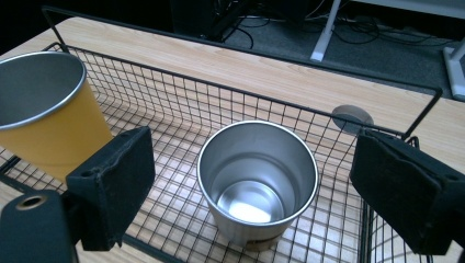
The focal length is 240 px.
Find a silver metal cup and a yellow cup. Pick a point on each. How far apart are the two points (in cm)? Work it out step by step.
Silver metal cup: at (257, 171), depth: about 22.5 cm
Yellow cup: at (54, 128), depth: about 16.4 cm
Gap in the image plane: about 15.2 cm
Depth gap = 22.5 - 16.4 = 6.1 cm
Total distance = sqrt(gap in the image plane^2 + depth gap^2) = sqrt(15.2^2 + 6.1^2) = 16.4 cm
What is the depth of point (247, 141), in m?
0.20
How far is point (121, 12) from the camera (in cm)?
111.9
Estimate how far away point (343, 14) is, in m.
1.76
